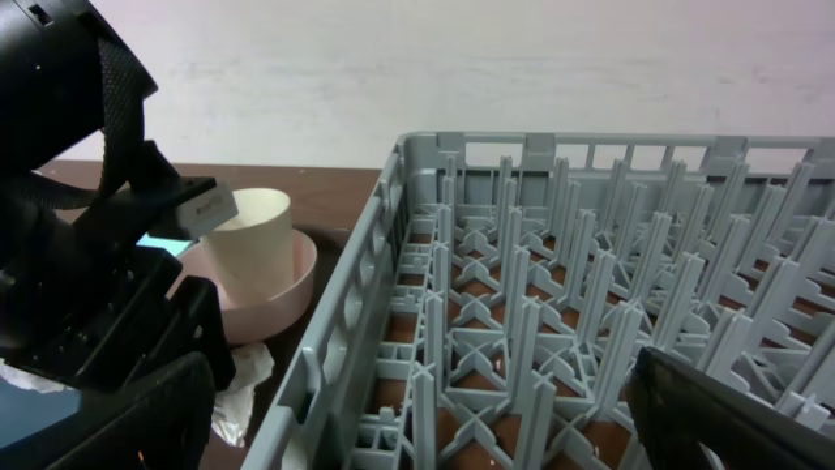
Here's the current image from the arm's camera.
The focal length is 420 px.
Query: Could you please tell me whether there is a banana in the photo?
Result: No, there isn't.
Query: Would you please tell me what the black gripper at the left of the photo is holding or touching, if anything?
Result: It is touching a cream-coloured cup.
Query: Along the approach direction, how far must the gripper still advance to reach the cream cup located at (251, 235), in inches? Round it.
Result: 8
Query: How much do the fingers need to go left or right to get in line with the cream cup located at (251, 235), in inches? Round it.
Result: 5 left
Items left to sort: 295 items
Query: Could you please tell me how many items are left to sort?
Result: There are 295 items left to sort.
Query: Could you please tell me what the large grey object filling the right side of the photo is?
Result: It is a grey plastic rack with rows of upright pegs.
